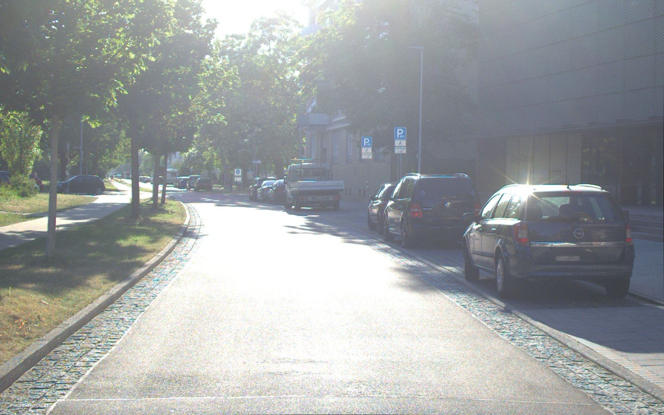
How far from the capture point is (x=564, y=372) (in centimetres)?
1014

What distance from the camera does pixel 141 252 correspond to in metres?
22.1

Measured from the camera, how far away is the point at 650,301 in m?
15.5

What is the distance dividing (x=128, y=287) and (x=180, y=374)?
21.0 ft

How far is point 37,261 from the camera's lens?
61.0ft

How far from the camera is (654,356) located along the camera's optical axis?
11.0 m

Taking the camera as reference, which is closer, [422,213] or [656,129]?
[422,213]

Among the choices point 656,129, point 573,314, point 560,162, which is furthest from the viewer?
point 560,162

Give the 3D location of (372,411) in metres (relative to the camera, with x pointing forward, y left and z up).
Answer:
(7.98, -0.29, -1.39)

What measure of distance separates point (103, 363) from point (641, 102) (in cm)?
3150

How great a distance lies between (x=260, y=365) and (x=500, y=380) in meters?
2.00

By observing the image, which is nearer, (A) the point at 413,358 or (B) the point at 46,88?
(A) the point at 413,358

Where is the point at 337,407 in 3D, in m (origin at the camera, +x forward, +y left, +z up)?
(8.07, -0.05, -1.38)

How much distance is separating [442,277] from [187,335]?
8.25 meters

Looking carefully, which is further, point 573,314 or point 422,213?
point 422,213

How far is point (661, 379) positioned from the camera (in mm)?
9778

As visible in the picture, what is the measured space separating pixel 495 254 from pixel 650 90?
915 inches

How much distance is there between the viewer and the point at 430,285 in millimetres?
17650

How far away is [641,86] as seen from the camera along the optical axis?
3869 cm

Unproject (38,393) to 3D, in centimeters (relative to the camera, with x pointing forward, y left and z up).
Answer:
(878, 216, -140)

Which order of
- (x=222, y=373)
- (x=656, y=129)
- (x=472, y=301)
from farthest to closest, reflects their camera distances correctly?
(x=656, y=129), (x=472, y=301), (x=222, y=373)

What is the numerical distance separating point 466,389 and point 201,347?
3.07m

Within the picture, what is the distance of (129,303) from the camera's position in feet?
48.1
